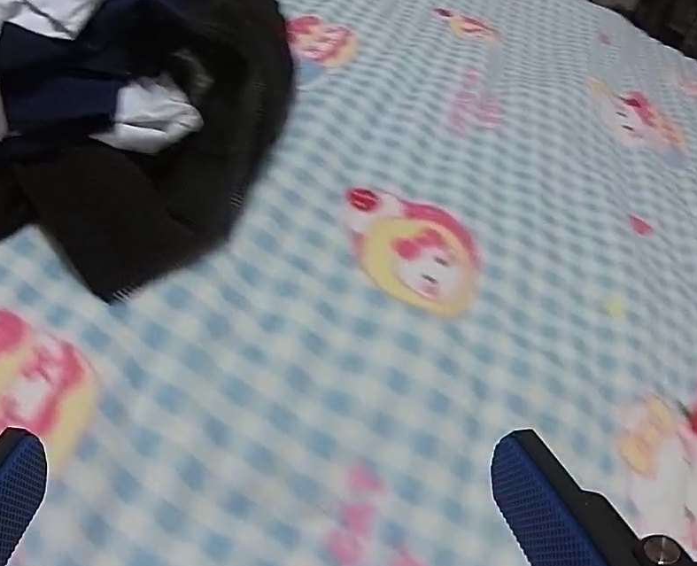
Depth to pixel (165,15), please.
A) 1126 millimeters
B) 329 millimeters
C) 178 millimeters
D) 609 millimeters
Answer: B
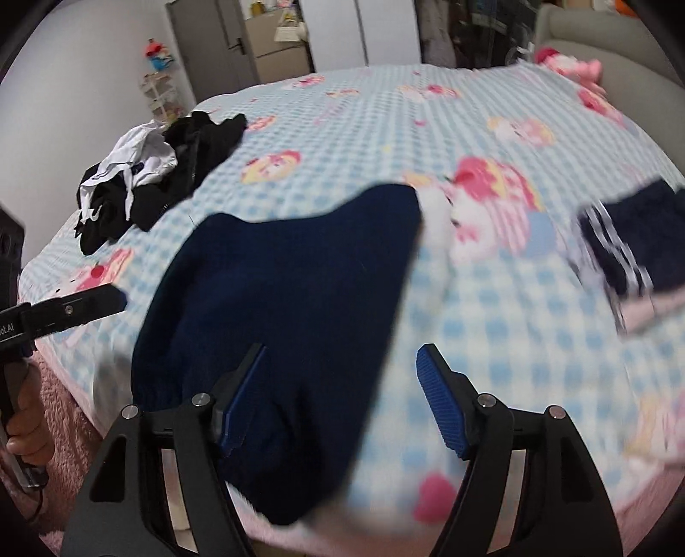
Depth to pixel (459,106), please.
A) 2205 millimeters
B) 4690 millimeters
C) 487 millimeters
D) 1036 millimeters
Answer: C
